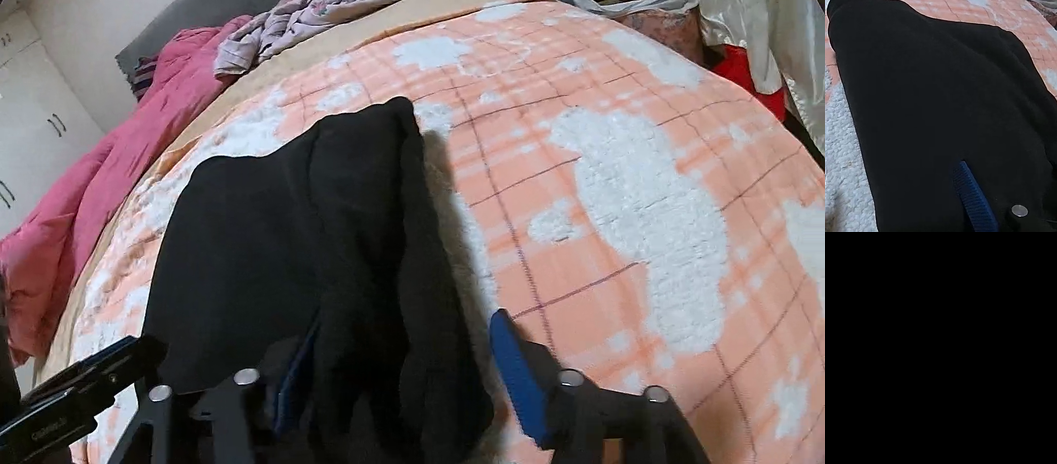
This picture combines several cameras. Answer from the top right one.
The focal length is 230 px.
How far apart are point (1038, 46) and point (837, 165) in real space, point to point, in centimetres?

39 cm

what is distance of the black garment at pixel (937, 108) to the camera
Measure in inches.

6 in

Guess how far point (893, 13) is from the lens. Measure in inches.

7 in

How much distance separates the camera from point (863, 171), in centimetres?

15 cm

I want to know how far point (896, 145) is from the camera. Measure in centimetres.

14 cm

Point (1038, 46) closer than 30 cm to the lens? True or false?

false

